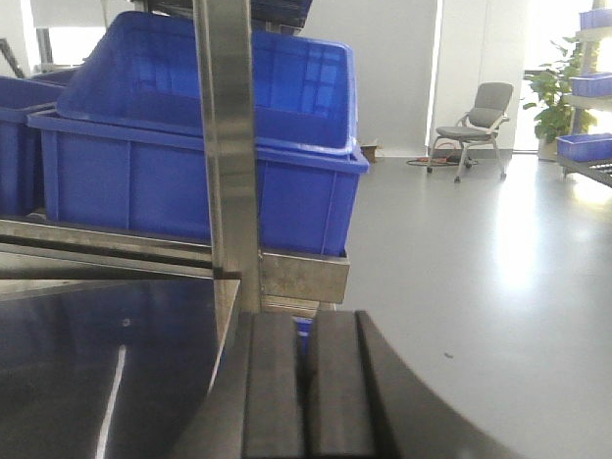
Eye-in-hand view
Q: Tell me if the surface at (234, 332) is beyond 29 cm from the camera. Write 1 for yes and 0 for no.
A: 1
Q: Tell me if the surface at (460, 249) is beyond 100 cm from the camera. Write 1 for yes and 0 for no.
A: 1
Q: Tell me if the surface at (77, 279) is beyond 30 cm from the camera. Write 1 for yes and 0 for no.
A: 1
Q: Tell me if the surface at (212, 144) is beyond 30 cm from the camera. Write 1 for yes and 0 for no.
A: 1
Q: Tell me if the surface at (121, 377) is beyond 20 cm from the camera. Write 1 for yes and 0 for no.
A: 1
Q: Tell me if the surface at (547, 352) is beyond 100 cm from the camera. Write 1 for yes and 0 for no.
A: 1
